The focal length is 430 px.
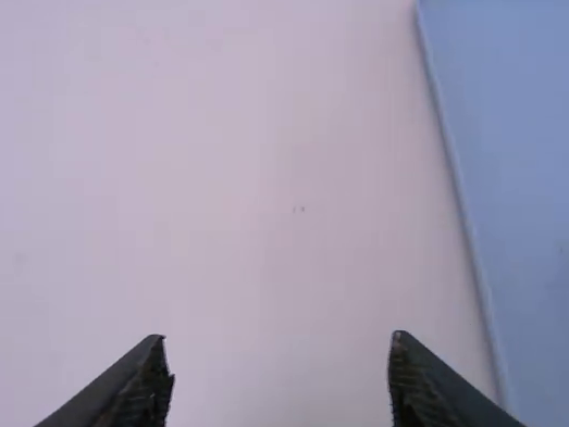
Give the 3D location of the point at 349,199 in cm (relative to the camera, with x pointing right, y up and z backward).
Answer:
(3.5, 0.8, -23.0)

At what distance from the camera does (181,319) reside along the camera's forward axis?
0.667 ft

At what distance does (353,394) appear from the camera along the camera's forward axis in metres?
0.19

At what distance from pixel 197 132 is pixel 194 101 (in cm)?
2.3

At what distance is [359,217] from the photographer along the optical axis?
0.23 m

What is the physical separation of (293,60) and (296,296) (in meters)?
0.15

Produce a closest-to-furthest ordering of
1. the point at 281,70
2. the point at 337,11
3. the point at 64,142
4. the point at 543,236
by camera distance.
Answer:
the point at 543,236
the point at 64,142
the point at 281,70
the point at 337,11

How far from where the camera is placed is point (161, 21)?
0.955ft

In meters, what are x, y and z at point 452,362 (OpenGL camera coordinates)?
(0.075, -0.067, -0.194)

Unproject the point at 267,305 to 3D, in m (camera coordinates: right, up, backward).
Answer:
(-0.008, -0.044, -0.206)

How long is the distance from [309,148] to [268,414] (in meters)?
0.14

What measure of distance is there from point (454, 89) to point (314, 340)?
6.74 inches

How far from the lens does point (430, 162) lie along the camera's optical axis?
24.0cm

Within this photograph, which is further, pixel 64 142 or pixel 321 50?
pixel 321 50

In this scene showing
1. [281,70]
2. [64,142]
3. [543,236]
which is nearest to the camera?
[543,236]

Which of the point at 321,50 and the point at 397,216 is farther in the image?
the point at 321,50

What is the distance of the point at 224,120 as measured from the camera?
0.25m

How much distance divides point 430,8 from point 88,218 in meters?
0.26

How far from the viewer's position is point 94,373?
19.3cm

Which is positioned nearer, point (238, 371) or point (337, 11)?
point (238, 371)

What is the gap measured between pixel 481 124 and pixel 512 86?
3.8 cm

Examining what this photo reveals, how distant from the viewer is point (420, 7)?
28.3 centimetres

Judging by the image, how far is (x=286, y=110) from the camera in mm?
256
